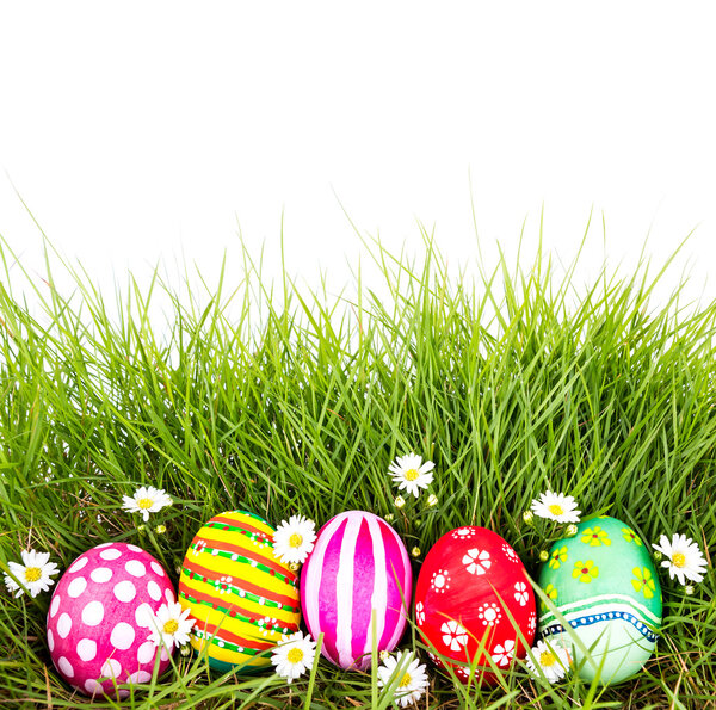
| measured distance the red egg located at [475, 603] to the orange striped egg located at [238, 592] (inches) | 3.2 |
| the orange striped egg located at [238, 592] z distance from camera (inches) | 14.3 |
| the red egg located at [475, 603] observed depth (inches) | 13.9 |
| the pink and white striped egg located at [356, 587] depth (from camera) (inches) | 14.1 |
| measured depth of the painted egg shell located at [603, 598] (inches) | 14.1 |
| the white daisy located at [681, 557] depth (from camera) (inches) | 14.7 |
